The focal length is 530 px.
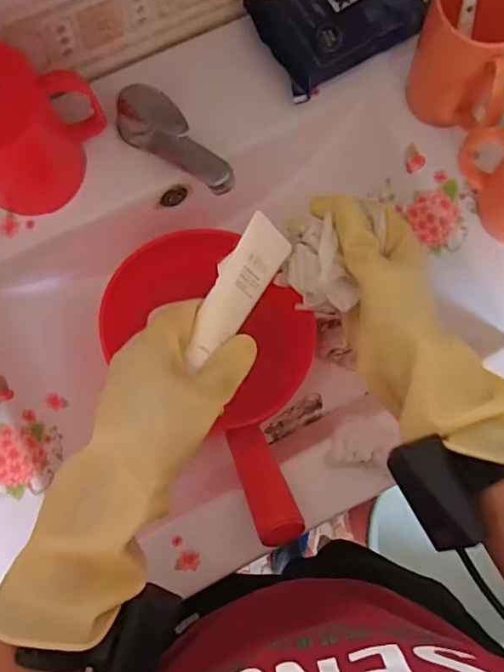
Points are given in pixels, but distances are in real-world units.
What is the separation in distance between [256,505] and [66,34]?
418mm

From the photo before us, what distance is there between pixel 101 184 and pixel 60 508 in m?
0.315

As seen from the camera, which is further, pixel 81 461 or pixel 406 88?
pixel 406 88

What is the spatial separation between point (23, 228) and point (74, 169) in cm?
7.0

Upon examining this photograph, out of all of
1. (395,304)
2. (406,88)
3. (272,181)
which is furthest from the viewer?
(272,181)

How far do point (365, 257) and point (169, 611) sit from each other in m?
0.264

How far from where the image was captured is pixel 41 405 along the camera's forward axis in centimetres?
49.9

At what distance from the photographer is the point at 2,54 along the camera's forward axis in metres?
0.400

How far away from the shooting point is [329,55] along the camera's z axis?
1.676ft

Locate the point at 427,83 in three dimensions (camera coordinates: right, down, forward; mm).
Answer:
(154, -219, 489)

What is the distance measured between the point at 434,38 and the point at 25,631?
0.512 m

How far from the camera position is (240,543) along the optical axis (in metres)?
0.455

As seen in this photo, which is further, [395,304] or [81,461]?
[395,304]

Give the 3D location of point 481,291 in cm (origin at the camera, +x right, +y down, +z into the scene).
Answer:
(21.9, -4.1, 51.1)

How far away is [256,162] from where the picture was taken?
0.585 metres

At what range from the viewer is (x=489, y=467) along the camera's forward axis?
31.9 cm

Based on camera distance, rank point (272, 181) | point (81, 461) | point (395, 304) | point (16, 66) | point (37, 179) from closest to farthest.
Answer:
point (81, 461), point (395, 304), point (16, 66), point (37, 179), point (272, 181)

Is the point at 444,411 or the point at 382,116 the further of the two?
the point at 382,116

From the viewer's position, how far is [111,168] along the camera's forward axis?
508 millimetres

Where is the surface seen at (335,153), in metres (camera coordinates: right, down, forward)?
(0.087, -0.186, 0.570)

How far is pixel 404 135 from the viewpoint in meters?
0.528

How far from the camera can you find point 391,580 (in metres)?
0.626

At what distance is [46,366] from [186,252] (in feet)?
0.574
